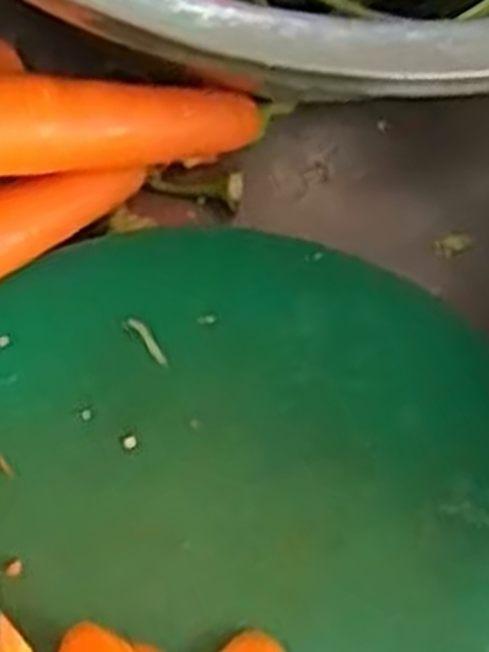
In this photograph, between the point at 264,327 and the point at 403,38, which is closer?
the point at 403,38

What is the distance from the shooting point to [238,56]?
1.491ft

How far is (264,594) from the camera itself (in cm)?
54.5

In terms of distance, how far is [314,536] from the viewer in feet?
1.82

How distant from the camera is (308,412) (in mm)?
570

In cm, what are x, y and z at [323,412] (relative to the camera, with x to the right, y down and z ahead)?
(3.8, 4.2, 57.1)

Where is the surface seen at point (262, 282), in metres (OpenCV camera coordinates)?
(0.009, -0.022, 0.579)

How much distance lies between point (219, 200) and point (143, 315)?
89 millimetres

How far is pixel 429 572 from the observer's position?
55.7cm

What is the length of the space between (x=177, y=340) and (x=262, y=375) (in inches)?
1.79

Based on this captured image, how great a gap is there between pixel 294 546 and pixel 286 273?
13.3 cm

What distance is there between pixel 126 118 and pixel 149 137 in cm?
1.7

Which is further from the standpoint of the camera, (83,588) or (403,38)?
(83,588)

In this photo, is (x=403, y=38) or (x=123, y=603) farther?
(x=123, y=603)

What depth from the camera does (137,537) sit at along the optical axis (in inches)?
21.32

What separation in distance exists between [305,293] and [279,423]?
6.7 centimetres

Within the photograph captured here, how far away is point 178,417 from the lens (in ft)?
1.83

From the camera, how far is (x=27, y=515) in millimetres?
535

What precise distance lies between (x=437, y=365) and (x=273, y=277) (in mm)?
92

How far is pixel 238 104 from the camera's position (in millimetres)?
576

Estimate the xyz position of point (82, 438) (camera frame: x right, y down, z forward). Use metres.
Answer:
(-0.078, 0.054, 0.548)
